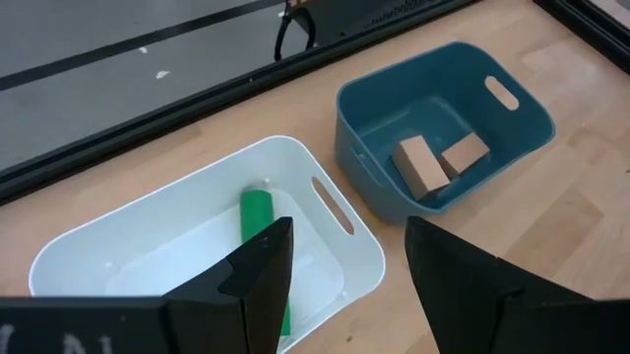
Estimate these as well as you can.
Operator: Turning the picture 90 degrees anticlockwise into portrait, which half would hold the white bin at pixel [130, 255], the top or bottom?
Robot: Bottom.
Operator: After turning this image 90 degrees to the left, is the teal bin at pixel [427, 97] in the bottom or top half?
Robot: Top.
